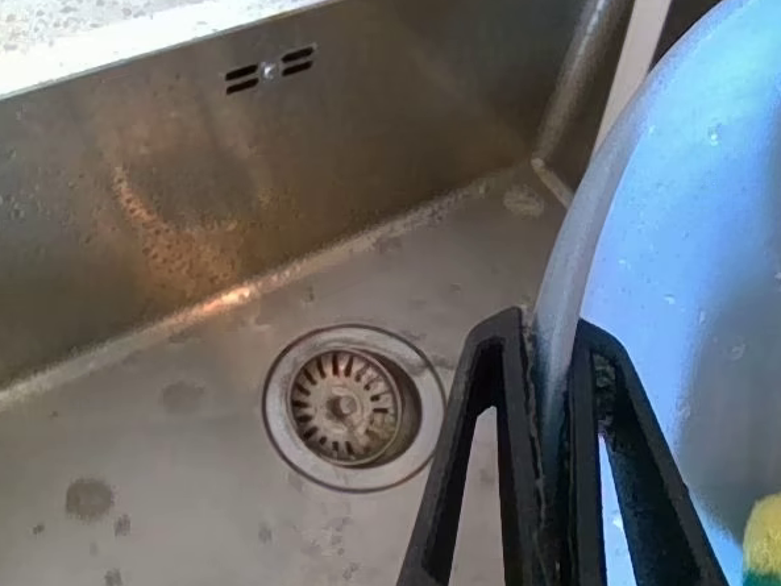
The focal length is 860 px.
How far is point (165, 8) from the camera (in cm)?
33.8
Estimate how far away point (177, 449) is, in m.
0.495
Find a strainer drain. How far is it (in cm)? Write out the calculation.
Location: (350, 402)
Opposite edges: (331, 487), (373, 329)
Size in pixels = √((373 - 331)² + (487 - 329)²) = 163 px
Real size ≈ 10.7 cm
Depth = focal length × real size / size in pixels = 860 × 10.7 / 163 = 56.5 cm
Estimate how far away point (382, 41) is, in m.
0.421
